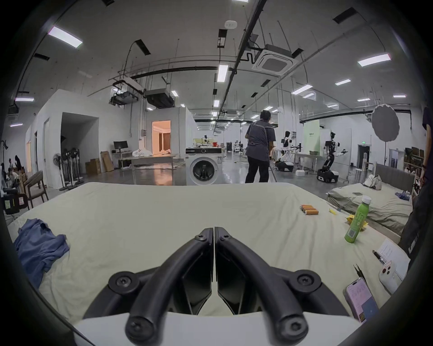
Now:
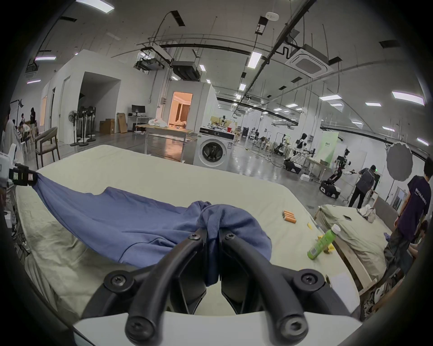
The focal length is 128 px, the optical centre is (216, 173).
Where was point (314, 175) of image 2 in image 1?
[307, 167]
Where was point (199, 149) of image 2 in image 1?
[189, 171]
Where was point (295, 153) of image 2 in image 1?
[283, 152]
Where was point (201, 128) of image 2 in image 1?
[186, 149]
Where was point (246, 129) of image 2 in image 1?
[229, 144]
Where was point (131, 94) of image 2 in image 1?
[111, 131]
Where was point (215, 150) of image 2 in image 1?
[206, 168]
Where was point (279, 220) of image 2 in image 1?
[302, 215]
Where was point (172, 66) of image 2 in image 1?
[145, 96]
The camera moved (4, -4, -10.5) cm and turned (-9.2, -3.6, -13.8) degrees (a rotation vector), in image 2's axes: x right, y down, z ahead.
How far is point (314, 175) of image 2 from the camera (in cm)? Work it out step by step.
Match in image 1: (307, 167)
Lens distortion: too large to triangulate
Depth ≈ 465.7 cm
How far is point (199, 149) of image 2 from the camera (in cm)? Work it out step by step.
Match in image 1: (189, 171)
Lens distortion: small
Corrected for the turn = (189, 171) rotated by (9.2, 3.6, 13.8) degrees = (201, 145)
Shift in y = 145 - 149 = -4 px, too small to triangulate
Depth ≈ 208.4 cm
